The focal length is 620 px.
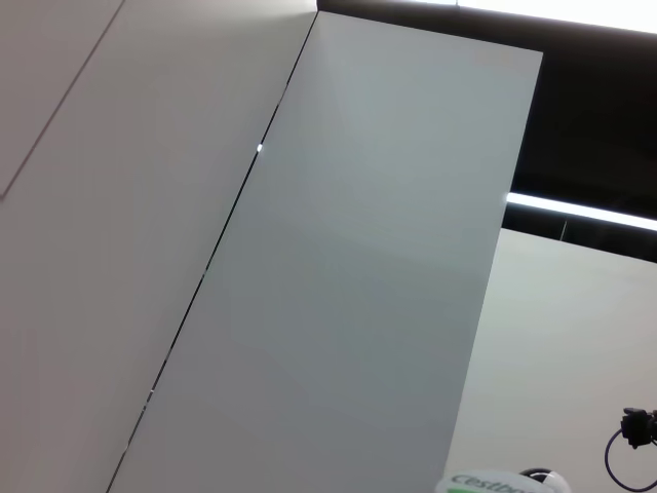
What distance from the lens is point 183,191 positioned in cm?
80.1

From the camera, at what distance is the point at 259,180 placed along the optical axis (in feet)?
3.206

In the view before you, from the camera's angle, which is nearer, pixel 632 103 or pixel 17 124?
pixel 17 124

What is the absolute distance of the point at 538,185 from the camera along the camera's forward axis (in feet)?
10.497

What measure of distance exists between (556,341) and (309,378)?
5.836 feet

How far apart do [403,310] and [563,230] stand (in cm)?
255.3

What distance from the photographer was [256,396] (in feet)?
2.711

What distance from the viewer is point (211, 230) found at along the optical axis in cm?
90.3

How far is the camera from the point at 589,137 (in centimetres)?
284.9

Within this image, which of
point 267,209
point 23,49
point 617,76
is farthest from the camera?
point 617,76

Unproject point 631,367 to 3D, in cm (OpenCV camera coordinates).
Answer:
(112.9, 43.2, 229.6)

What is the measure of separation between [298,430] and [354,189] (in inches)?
14.48

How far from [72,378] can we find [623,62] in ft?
8.168

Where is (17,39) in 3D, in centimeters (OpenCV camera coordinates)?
(-24.1, -16.6, 50.2)

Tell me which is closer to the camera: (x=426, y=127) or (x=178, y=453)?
(x=178, y=453)

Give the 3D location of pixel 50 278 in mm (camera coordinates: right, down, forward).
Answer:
(-257, 29, 600)

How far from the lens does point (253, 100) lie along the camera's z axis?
3.072 feet

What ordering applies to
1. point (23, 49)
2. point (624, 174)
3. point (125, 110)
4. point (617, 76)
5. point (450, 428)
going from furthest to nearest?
point (624, 174), point (617, 76), point (450, 428), point (125, 110), point (23, 49)

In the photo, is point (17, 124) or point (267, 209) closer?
point (17, 124)

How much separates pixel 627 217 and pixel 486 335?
1254mm

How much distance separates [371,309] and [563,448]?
1.640 metres

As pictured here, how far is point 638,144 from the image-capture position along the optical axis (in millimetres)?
2798

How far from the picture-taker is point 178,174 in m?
0.781
